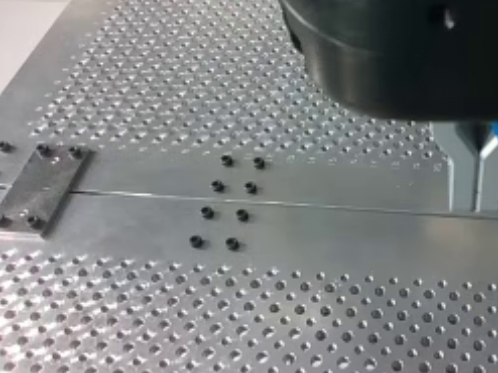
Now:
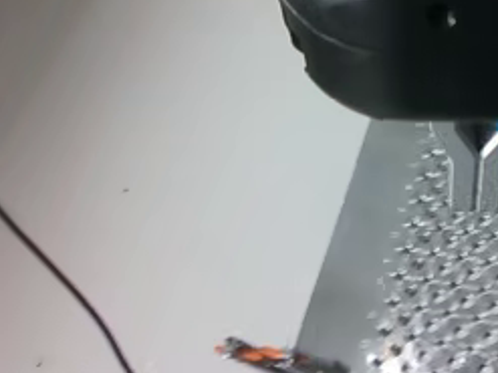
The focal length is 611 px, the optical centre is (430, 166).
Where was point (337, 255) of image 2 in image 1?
out of view
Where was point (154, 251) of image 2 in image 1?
out of view
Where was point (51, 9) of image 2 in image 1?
out of view
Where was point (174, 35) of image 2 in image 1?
out of view
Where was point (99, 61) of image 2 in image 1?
out of view
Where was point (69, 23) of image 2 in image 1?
out of view
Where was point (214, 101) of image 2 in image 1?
out of view
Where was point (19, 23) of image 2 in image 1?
out of view
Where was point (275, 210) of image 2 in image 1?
out of view
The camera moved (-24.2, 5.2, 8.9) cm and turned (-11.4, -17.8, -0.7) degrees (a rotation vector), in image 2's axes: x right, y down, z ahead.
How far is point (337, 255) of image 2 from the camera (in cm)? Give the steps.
In image 1: out of view, so can't triangulate
Depth ≈ 44.6 cm
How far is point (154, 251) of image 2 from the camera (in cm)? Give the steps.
In image 1: out of view, so can't triangulate
Depth ≈ 49.4 cm
